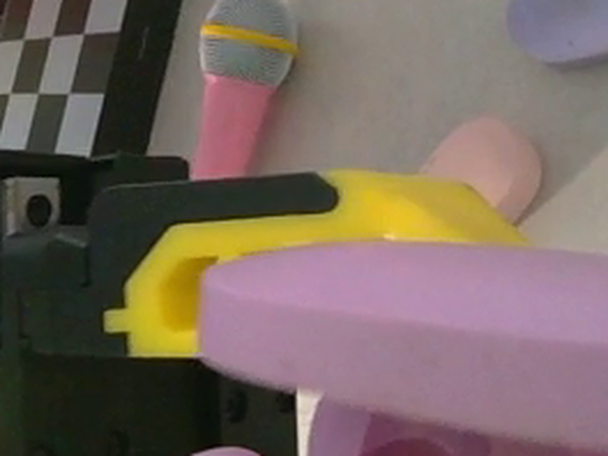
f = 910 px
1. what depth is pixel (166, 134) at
55.1 cm.
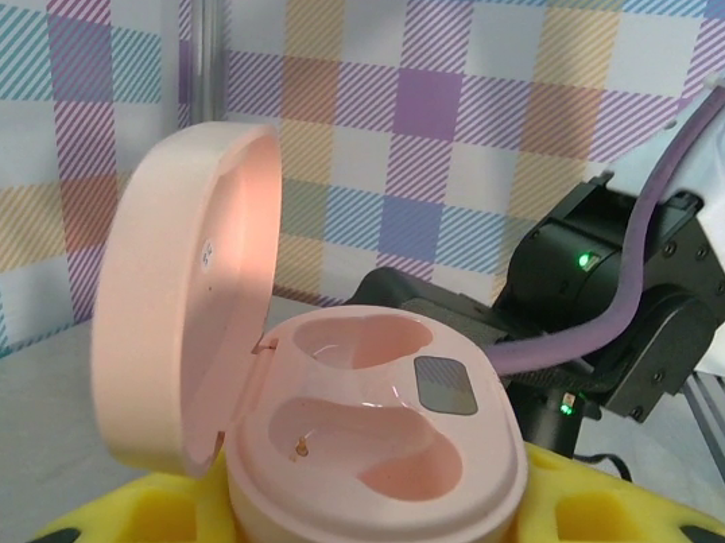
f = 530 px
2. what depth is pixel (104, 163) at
66.9 cm.
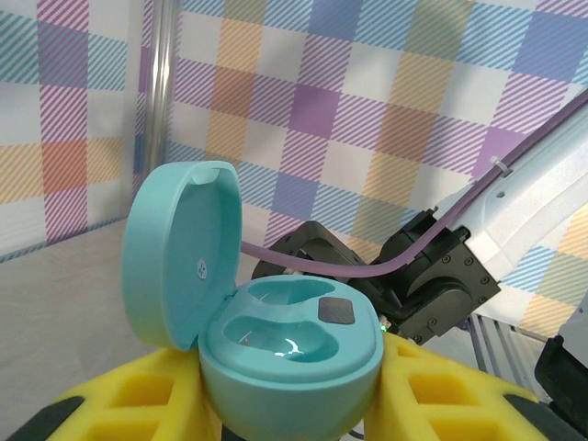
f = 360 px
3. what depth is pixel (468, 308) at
25.0 cm.
